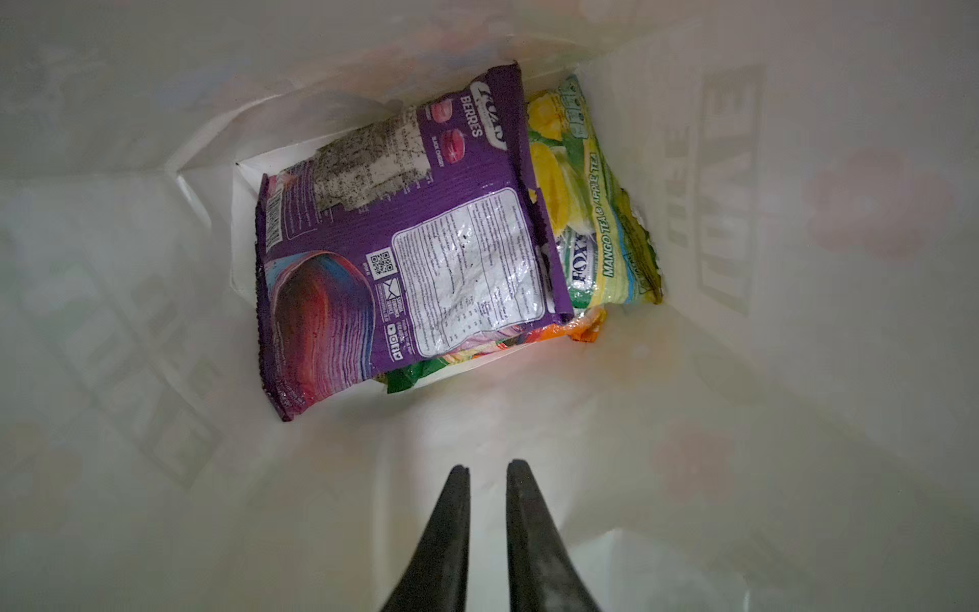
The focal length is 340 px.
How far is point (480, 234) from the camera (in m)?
0.163
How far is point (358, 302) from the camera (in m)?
0.169
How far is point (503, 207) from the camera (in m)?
0.161
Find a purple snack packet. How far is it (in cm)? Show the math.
Position in the image: (406, 266)
Opposite edges: (356, 130), (437, 355)
Size in pixels = sqrt((437 - 356)**2 + (355 - 130)**2) = 239 px
Actual size ~ 11.8 cm
Depth = focal length * actual size / size in pixels = 340 * 11.8 / 239 = 16.8 cm
